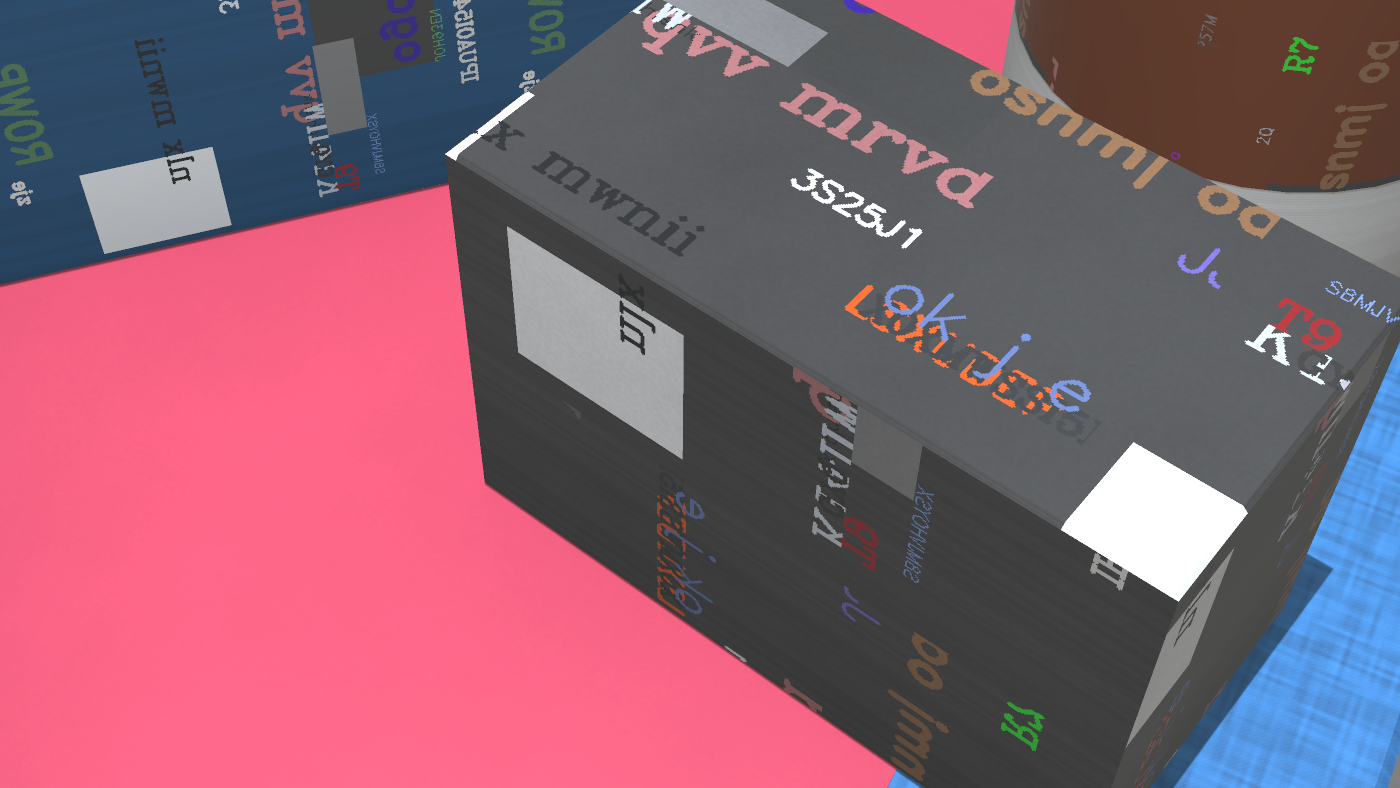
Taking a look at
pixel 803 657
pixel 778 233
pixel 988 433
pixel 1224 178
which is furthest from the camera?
pixel 1224 178

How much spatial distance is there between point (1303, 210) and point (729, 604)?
0.392ft

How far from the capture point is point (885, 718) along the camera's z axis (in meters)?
0.293

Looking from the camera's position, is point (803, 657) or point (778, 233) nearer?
point (778, 233)

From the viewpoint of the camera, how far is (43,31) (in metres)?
0.325

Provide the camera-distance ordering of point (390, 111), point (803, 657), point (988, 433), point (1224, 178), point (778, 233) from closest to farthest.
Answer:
point (988, 433)
point (778, 233)
point (803, 657)
point (1224, 178)
point (390, 111)

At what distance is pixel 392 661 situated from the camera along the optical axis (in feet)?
1.027

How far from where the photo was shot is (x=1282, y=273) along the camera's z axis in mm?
262

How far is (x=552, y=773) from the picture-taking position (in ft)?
0.986

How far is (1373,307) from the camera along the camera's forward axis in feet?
0.847

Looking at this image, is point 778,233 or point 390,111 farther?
point 390,111

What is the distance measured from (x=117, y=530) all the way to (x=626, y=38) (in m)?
0.122

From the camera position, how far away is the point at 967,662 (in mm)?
268

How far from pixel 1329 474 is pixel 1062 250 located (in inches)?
2.16

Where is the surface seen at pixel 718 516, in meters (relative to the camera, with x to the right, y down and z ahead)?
(0.003, 0.018, 0.289)

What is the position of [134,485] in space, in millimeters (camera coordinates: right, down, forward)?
(-97, 16, 335)

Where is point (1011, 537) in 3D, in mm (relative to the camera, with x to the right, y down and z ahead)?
(39, 18, 243)

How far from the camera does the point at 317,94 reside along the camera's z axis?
1.163ft

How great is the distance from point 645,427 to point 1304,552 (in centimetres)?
10.6

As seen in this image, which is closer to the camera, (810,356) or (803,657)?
(810,356)

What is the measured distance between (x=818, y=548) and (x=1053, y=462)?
46 millimetres

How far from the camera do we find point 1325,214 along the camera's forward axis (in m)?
0.331

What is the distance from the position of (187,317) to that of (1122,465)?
0.190 m
